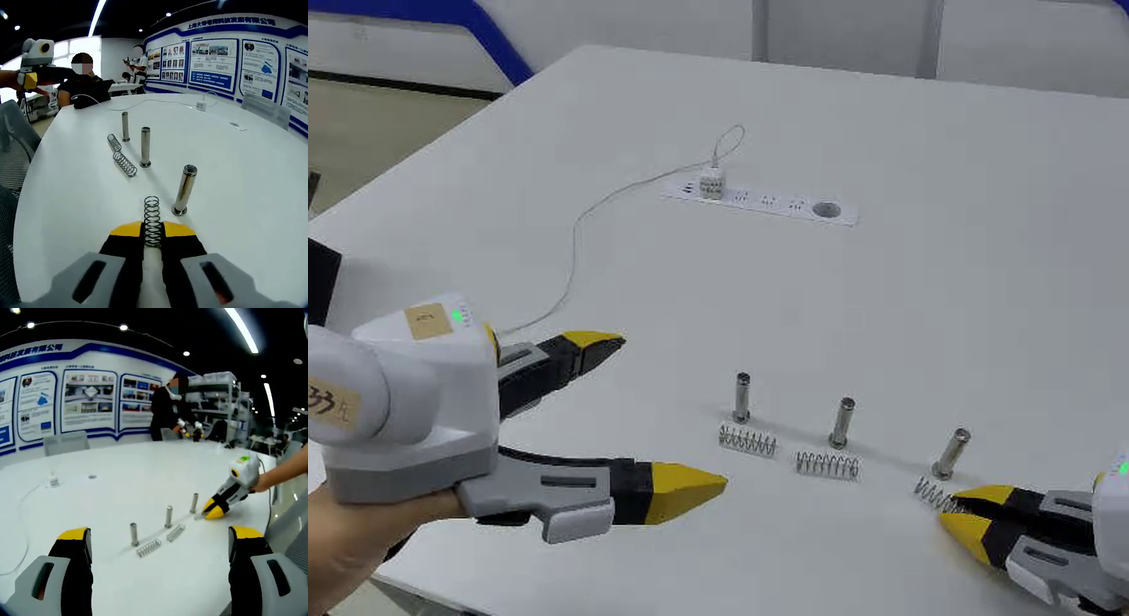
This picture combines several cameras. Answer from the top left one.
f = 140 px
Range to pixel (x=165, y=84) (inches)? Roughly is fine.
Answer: 136 in
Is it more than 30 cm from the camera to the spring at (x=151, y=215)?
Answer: no
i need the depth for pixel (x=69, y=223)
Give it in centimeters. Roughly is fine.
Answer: 11 cm
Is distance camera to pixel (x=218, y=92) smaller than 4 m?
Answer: yes
